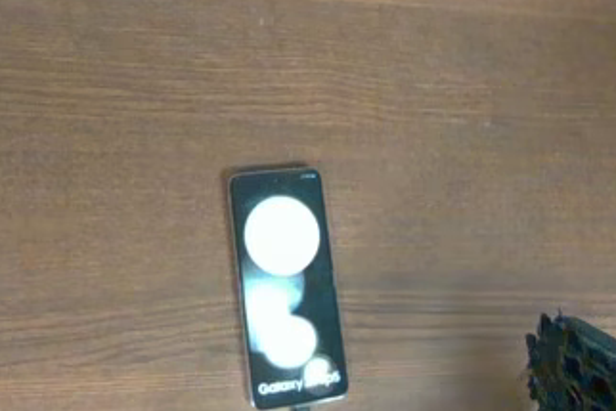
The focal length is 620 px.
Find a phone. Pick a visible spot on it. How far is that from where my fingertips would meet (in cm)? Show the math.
Where the fingertips would meet: at (251, 345), depth ~ 9.5 cm
Phone: at (280, 222), depth ~ 46.0 cm
Forward = object depth - fingertip depth = 46.0 - 9.5 = 36.5 cm
Right of the fingertips ~ 1.8 cm
Down from the fingertips ~ 3.8 cm
Total distance = sqrt(forward**2 + right**2 + down**2) = sqrt(36.5**2 + 1.8**2 + 3.8**2) = 36.7 cm
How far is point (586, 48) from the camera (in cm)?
56.8
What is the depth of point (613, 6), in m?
0.587
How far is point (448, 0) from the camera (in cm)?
54.7
